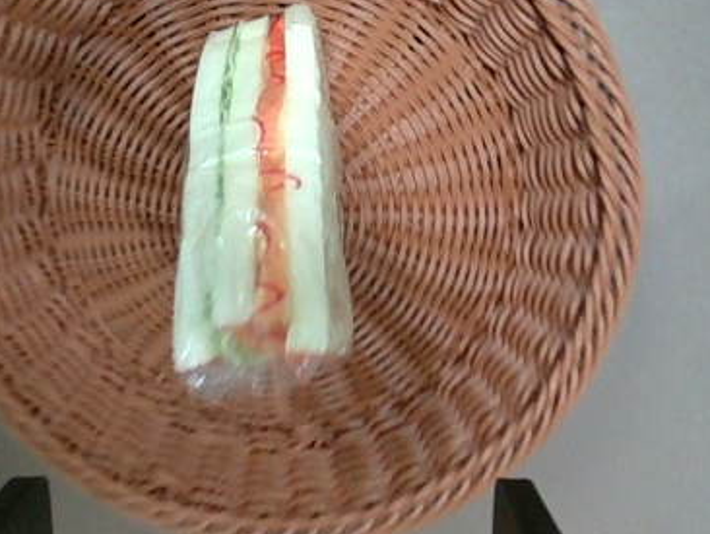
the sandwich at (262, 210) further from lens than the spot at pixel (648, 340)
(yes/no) no
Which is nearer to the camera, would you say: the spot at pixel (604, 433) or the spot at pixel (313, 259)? spot at pixel (313, 259)
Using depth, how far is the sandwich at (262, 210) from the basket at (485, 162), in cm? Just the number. 11.9
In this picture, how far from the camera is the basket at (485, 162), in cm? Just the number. 32.8
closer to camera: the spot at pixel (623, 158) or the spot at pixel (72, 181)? spot at pixel (623, 158)
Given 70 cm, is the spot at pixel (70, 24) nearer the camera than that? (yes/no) yes
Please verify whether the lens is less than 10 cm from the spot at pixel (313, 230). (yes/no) no
